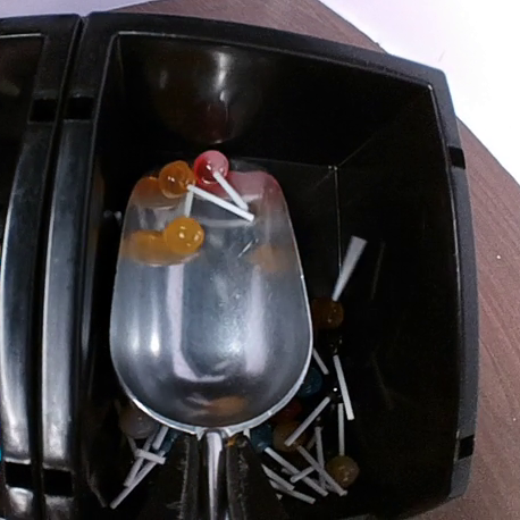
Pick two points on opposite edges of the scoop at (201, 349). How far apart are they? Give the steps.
Real size ≈ 5.6 cm
Edges: (114, 366), (310, 330)
Size in pixels = √((310 − 114)² + (366 − 330)²) = 199 px
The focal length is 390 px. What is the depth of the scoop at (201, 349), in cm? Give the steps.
Depth = focal length × real size / size in pixels = 390 × 5.6 / 199 = 11.0 cm
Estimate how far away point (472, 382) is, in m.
0.096
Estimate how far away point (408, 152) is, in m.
0.124
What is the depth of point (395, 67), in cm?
10.7
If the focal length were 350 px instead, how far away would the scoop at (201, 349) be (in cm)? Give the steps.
Depth = focal length × real size / size in pixels = 350 × 5.6 / 199 = 9.8 cm
